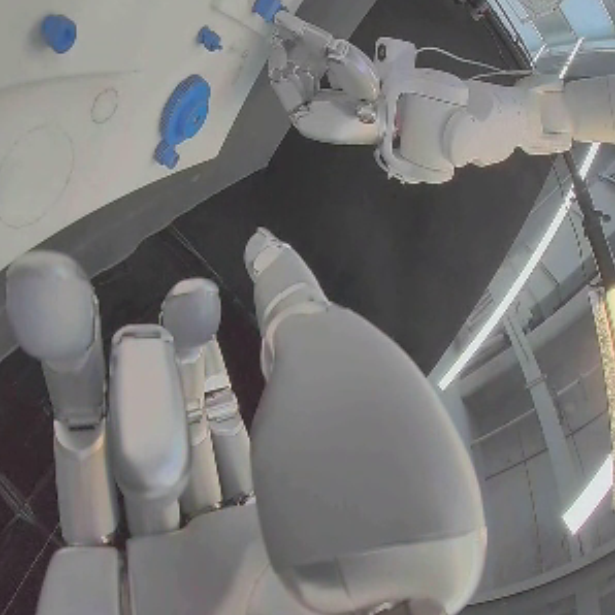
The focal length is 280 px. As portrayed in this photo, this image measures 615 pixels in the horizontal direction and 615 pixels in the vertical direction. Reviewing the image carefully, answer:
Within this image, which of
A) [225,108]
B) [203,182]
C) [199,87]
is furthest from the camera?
[203,182]

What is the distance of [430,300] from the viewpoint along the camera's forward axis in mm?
970

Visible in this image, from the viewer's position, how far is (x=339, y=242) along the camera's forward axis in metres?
0.929

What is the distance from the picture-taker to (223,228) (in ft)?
3.094

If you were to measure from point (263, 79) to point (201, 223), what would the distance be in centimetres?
64.7

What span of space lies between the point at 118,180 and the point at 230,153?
0.297 m

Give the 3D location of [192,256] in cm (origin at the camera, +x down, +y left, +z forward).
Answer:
(-15.0, 40.6, 93.3)

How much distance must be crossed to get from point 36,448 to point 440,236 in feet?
4.242

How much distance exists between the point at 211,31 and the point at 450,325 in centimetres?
104.8

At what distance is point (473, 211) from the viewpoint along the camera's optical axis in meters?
0.840

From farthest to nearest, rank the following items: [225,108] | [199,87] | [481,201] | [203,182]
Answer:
[481,201] > [203,182] > [225,108] > [199,87]

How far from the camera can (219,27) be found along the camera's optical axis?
19.9 centimetres

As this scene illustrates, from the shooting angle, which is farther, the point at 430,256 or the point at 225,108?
the point at 430,256

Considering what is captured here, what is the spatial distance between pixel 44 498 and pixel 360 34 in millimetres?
1246

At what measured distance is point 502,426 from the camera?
2.300 metres

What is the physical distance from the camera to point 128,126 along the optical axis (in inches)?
7.29

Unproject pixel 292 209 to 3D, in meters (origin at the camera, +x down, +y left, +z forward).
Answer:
(-0.260, 0.048, 0.903)

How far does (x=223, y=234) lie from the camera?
0.949 metres

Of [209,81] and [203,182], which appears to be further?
[203,182]

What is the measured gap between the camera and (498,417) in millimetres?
2392

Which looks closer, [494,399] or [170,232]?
[170,232]

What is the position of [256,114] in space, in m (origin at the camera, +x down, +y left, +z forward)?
(-0.288, 0.086, 0.467)

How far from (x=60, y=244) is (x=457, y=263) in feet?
3.418
